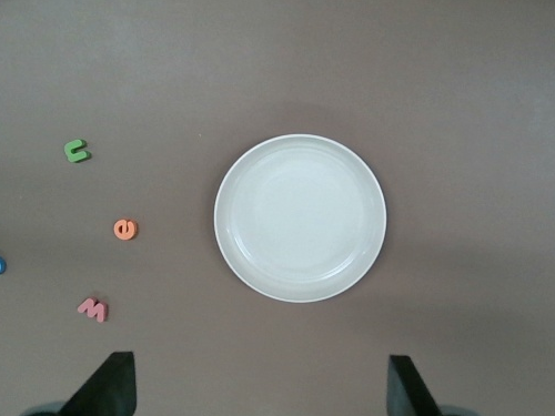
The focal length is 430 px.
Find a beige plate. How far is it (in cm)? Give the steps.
Position in the image: (301, 217)
Endpoints: (213, 218), (386, 218)
Apparent size = 386 - 213 = 173 px
Actual size: about 20.0 cm
Distance = focal length * actual size / apparent size = 430 * 20.0 / 173 = 49.7 cm
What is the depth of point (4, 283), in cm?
55.2
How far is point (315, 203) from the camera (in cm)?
51.0
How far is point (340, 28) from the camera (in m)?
0.480
